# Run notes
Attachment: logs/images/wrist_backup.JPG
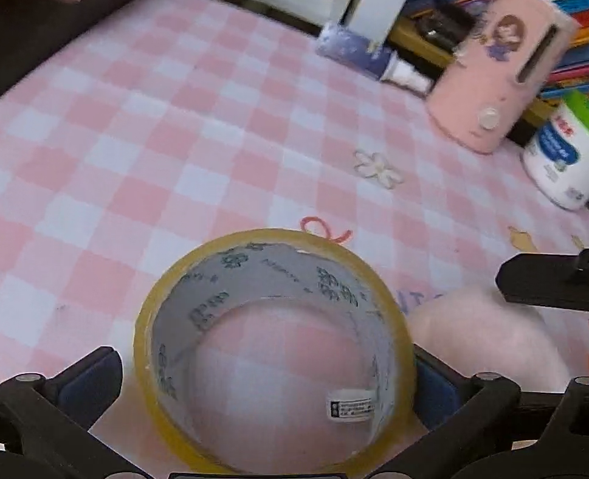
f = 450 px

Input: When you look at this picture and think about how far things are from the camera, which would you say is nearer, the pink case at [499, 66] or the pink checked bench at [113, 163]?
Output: the pink checked bench
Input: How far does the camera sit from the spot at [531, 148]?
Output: 43.5 cm
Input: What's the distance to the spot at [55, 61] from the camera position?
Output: 26.5 cm
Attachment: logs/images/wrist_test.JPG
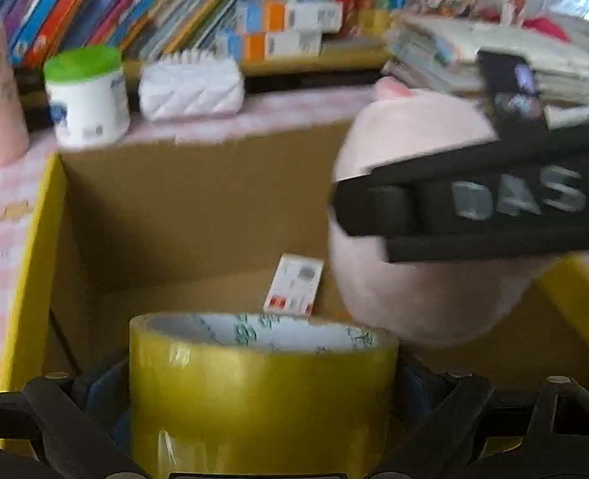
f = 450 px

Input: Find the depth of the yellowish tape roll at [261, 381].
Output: 9.0 cm
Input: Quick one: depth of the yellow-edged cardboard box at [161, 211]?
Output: 27.6 cm
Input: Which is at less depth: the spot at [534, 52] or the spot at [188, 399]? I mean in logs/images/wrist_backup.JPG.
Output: the spot at [188, 399]
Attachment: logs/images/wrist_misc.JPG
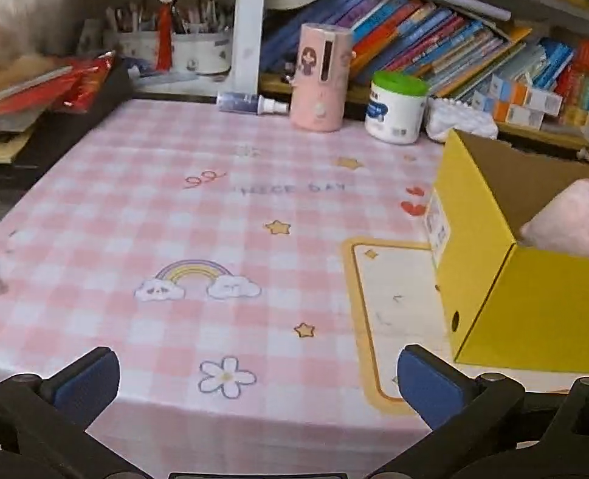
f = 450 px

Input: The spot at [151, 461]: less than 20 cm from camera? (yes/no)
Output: no
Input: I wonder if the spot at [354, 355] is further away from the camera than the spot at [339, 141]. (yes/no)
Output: no
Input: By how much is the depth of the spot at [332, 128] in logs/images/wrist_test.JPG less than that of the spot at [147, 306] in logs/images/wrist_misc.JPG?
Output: 7.4 cm
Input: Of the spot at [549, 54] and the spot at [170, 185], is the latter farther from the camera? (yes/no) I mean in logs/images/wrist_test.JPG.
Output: no
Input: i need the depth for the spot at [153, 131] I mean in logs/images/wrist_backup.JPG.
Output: 25.7 cm
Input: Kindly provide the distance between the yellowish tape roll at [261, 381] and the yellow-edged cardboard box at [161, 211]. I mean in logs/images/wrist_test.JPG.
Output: 20.6 cm
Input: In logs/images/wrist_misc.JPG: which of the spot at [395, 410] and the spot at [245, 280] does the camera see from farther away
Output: the spot at [245, 280]
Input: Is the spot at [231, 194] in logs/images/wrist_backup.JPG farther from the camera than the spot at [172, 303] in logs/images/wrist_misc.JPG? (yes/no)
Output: no
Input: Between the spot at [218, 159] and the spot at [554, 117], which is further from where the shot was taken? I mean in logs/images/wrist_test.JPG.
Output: the spot at [554, 117]
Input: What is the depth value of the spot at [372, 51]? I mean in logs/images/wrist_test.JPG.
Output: 67.7 cm
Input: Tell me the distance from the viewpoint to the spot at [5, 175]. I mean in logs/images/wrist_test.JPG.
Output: 43.0 cm
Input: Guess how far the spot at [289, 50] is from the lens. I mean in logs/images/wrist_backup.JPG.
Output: 39.5 cm
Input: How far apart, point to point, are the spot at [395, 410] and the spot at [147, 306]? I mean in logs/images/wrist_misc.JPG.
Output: 20.9 cm
